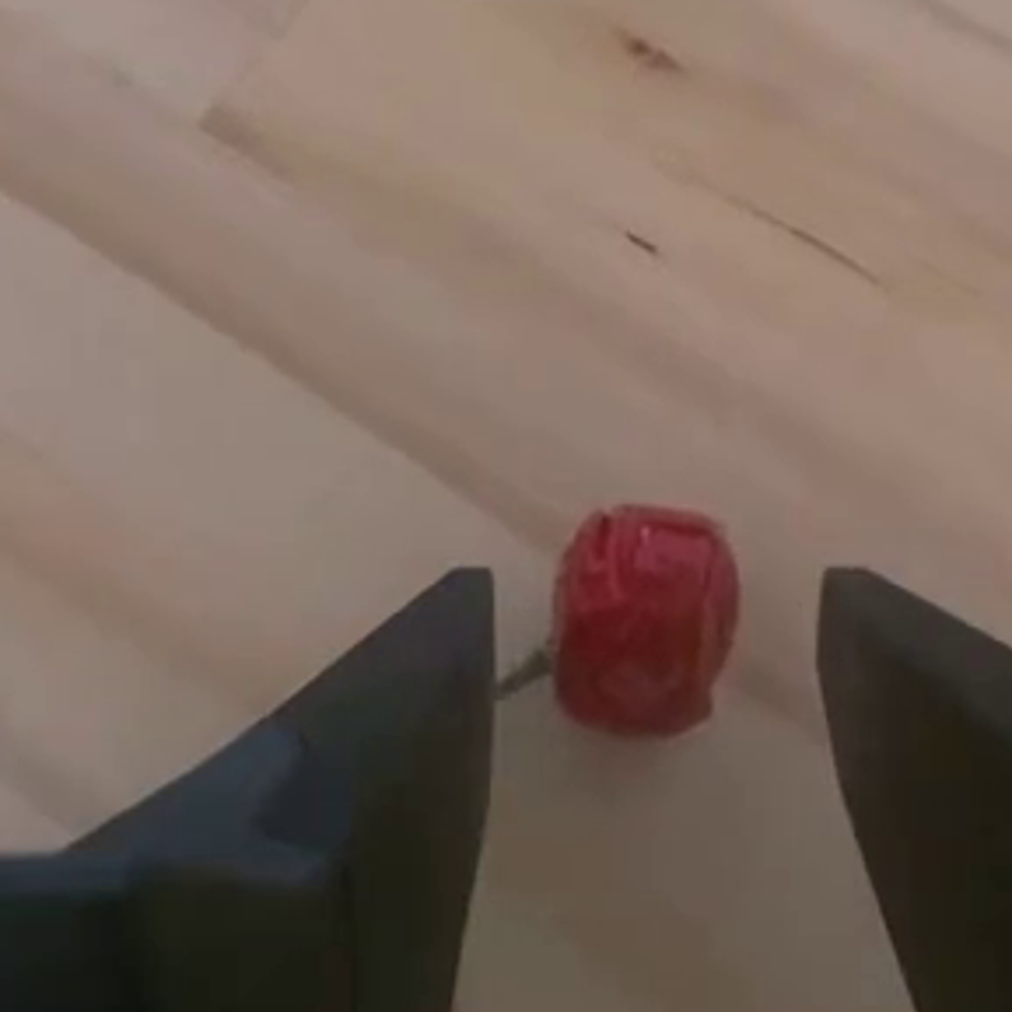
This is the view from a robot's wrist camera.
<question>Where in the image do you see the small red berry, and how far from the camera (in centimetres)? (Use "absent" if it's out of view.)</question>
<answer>(646, 618), 11.6 cm</answer>
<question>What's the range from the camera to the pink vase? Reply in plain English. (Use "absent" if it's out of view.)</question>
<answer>absent</answer>
